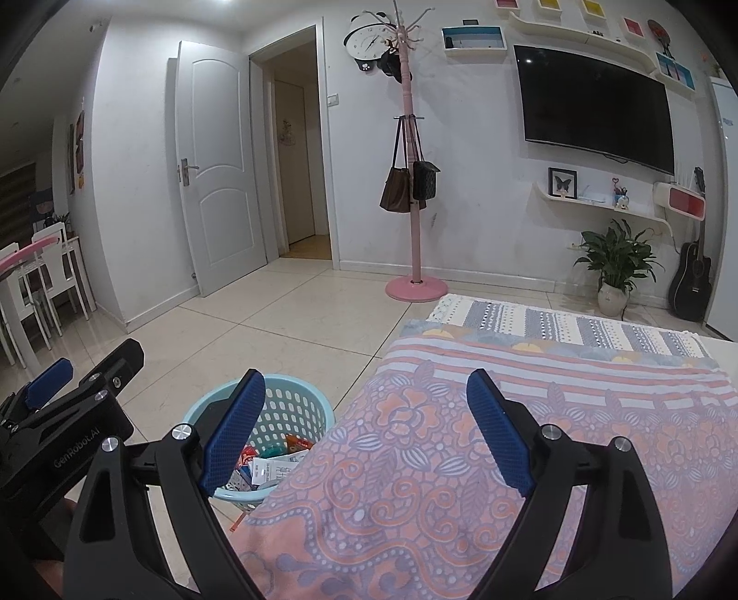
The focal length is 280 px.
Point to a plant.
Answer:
(613, 271)

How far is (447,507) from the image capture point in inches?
8.00

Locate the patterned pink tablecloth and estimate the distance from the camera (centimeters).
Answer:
(431, 477), 23.8 centimeters

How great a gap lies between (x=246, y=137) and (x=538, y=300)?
2.500 m

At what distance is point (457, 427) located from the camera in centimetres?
29.4

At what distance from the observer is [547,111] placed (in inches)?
42.18

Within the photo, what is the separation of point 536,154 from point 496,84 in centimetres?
48.3

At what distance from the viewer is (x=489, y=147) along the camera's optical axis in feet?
4.536

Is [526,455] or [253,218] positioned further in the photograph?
[253,218]

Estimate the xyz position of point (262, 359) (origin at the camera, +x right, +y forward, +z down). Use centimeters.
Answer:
(-44.7, 112.8, 25.0)

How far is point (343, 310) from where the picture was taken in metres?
1.514

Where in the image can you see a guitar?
(690, 286)

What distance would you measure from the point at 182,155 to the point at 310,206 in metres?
2.038

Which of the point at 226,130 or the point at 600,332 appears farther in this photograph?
the point at 226,130

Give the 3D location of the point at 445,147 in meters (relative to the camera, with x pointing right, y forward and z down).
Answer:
(0.459, 1.492, -0.913)

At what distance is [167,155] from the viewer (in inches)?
55.37

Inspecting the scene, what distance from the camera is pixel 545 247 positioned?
4.819 ft

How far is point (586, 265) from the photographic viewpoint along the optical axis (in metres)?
1.371

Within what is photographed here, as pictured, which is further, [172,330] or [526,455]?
[172,330]

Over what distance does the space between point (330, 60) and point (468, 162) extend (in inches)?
48.67
